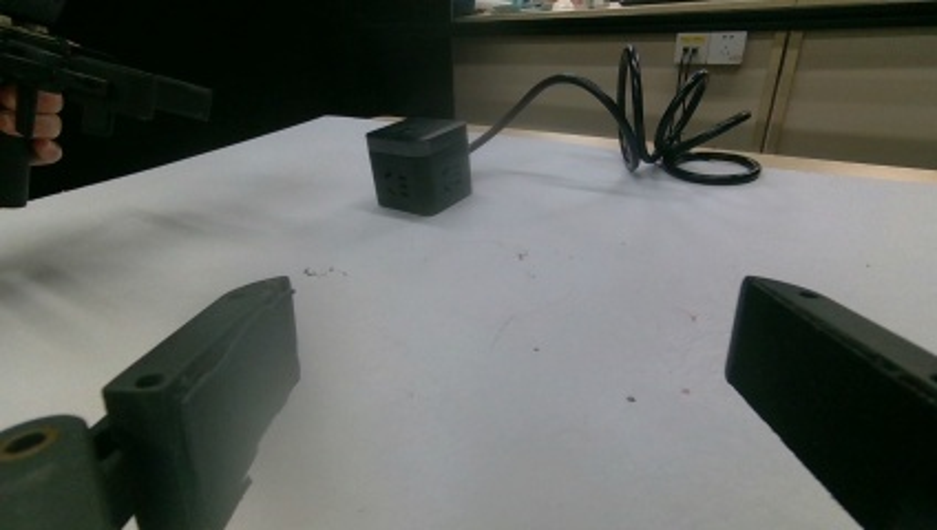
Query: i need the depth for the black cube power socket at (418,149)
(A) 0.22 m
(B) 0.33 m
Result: (B) 0.33 m
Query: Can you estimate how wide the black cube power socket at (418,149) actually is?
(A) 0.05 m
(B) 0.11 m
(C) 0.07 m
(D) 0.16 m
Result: (C) 0.07 m
